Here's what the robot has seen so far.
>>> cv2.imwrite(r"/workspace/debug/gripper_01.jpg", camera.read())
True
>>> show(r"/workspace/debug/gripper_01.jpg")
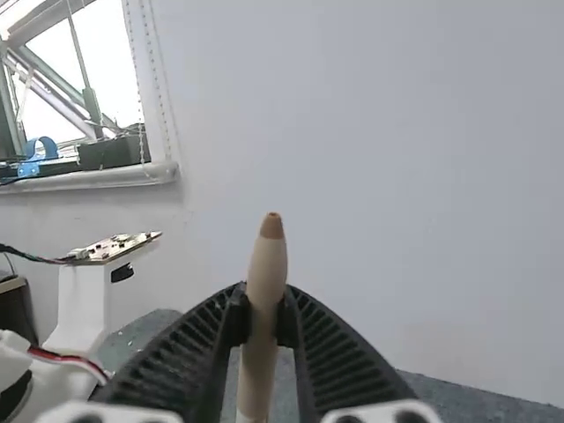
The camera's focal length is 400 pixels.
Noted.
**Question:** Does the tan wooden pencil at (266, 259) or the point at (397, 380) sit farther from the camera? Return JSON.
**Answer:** {"result": "tan wooden pencil at (266, 259)"}

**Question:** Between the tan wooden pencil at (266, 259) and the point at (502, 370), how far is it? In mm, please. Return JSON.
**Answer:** {"result_mm": 398}

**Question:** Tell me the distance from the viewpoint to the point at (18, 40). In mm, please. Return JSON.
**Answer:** {"result_mm": 1064}

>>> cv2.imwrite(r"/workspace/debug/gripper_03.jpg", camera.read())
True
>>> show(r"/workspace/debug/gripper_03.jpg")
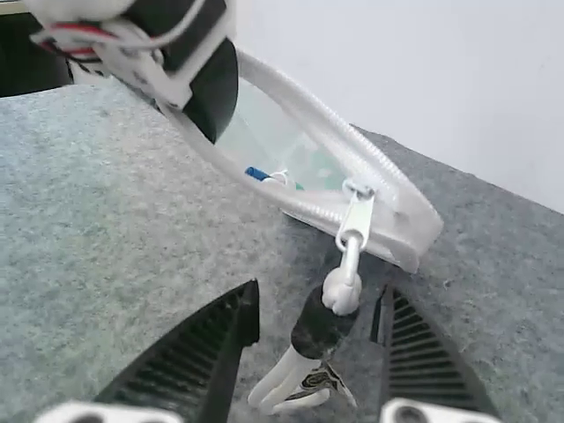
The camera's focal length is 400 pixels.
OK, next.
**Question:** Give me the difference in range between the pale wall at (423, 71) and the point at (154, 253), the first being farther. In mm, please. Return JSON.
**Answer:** {"result_mm": 121}

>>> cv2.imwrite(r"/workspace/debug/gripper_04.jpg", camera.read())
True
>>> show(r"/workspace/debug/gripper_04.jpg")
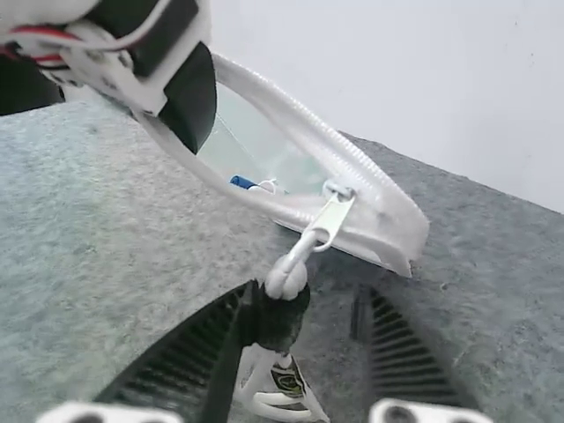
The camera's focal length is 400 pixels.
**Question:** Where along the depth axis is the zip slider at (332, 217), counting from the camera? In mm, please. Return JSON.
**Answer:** {"result_mm": 131}

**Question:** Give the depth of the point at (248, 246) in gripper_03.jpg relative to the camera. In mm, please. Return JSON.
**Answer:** {"result_mm": 312}

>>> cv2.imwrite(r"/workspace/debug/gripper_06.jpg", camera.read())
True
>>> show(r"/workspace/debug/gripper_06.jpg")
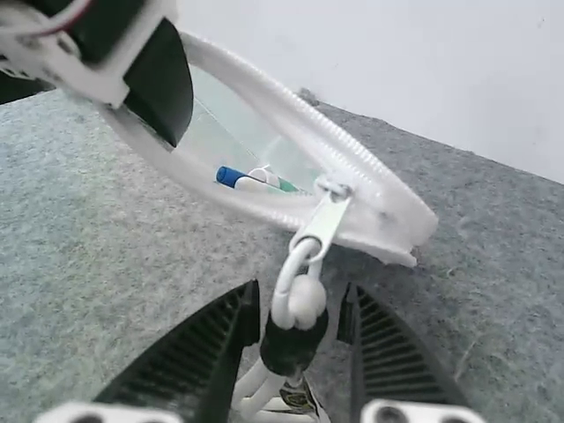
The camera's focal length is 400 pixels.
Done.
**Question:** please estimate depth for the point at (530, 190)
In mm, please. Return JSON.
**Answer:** {"result_mm": 353}

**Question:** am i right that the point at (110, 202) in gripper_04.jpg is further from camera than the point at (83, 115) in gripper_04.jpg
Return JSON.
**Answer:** {"result": false}

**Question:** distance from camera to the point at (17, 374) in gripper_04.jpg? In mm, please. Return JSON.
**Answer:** {"result_mm": 228}

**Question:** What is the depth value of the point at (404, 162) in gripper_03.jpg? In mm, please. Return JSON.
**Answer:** {"result_mm": 439}

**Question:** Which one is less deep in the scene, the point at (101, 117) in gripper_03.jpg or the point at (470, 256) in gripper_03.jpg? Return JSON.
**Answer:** {"result": "point at (470, 256) in gripper_03.jpg"}

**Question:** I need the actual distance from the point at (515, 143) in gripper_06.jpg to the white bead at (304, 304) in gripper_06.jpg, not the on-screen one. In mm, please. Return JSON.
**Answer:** {"result_mm": 346}

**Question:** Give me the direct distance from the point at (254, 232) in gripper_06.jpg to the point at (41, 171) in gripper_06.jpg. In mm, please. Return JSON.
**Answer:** {"result_mm": 229}

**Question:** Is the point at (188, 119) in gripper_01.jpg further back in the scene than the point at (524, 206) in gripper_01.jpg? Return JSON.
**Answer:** {"result": true}

